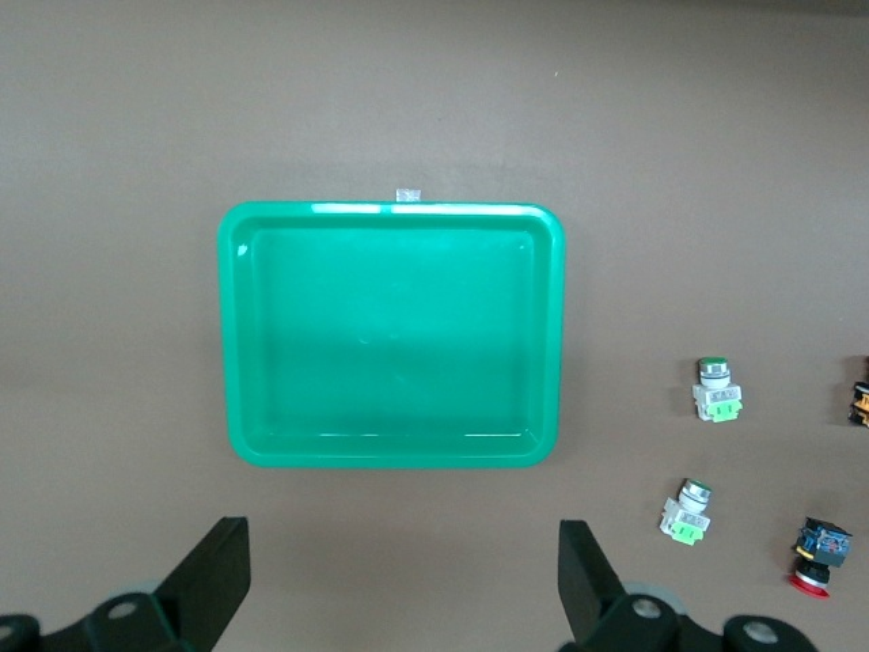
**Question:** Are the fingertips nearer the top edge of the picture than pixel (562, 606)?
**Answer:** Yes.

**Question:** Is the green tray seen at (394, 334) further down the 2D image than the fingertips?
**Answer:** No.

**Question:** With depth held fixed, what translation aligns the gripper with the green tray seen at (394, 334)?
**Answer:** Left by 1.4 inches, up by 1.0 inches.

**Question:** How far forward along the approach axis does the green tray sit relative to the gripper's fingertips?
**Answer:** 15.0 inches.

